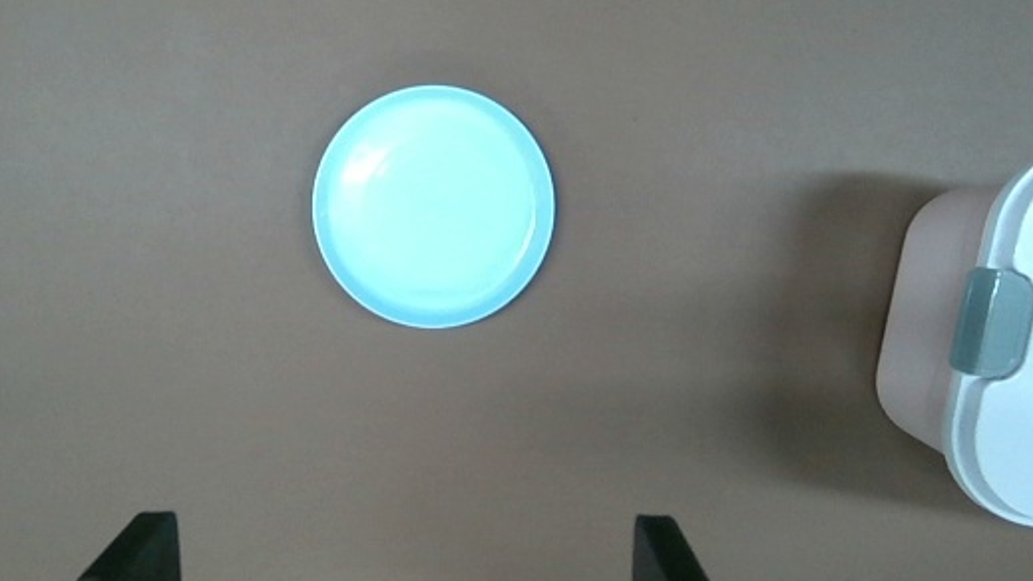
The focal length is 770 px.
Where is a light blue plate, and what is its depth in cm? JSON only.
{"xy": [432, 209], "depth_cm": 60.6}
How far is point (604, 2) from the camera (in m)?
0.601
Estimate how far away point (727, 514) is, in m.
0.627
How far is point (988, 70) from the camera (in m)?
0.602
